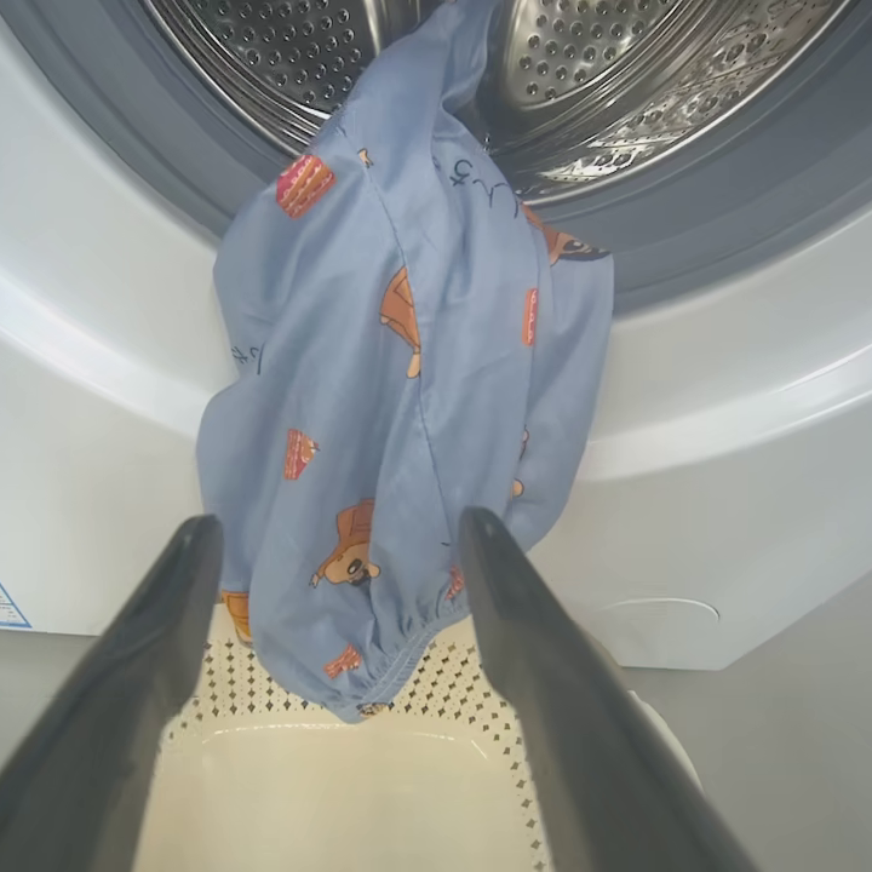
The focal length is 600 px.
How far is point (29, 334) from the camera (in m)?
0.211
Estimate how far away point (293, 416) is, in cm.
19.2
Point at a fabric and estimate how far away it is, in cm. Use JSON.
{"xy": [419, 307], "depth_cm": 17.8}
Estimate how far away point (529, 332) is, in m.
0.192
